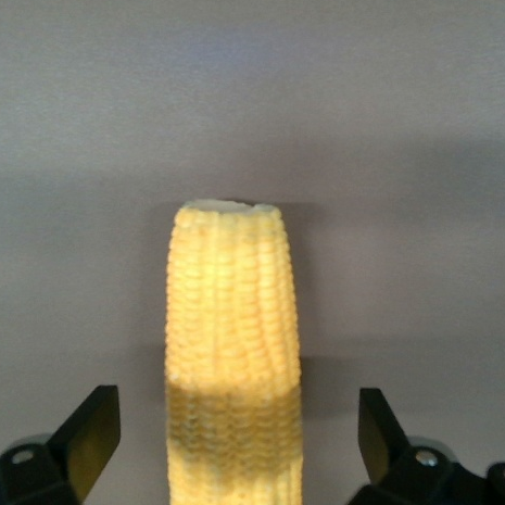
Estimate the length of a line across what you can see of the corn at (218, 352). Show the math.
Actual span ~ 4.4 cm
Edges: (167, 354), (298, 351)
Span in pixels = sqrt((298 - 167)**2 + (354 - 351)**2) = 131 px
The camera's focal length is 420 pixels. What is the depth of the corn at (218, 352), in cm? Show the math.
Distance from the camera = focal length * actual span / span in pixels = 420 * 4.4 / 131 = 14.1 cm
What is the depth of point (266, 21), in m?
0.14
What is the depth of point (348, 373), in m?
0.17
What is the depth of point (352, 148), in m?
0.15
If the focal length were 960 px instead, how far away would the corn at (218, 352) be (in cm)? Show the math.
Distance from the camera = focal length * actual span / span in pixels = 960 * 4.4 / 131 = 32.2 cm
